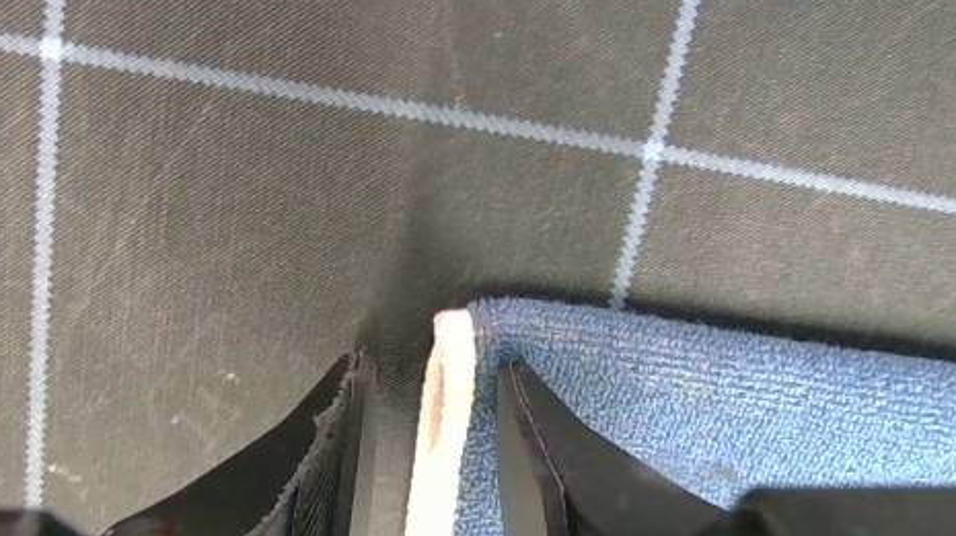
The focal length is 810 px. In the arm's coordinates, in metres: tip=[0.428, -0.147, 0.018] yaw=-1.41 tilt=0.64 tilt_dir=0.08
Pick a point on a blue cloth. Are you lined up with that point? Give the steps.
Blue cloth: pixel (726, 409)
Where the gripper would land if lowered vertically: (434, 378)
Gap right in the image ≈ 0.055 m
Gap up in the image ≈ -0.007 m
Image right, in the arm's axes = (cos(yaw), sin(yaw)) = (cos(-1.41), sin(-1.41)) = (0.160, -0.987)
Image up, in the arm's axes = (-sin(yaw), cos(yaw)) = (0.987, 0.160)
Move = gap right × image right + gap up × image up = 0.055 × (0.160, -0.987) + (-0.007) × (0.987, 0.160) = (0.002, -0.055) m
New position = tip + move = (0.428, -0.147) + (0.002, -0.055) = (0.430, -0.202) m
Length of the move = √(0.002² + (-0.055)²) = 0.055 m
Lined up (within 0.02 m)? 0.055 ≥ 0.02, so no
